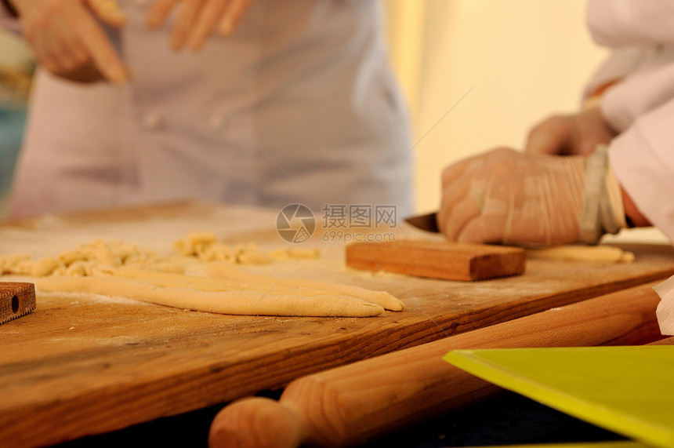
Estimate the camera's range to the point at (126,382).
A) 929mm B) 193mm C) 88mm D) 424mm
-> D
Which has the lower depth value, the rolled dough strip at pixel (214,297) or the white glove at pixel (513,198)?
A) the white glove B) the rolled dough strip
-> B
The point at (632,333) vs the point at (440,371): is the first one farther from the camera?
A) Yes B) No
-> A
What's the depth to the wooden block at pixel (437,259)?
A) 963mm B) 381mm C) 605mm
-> C
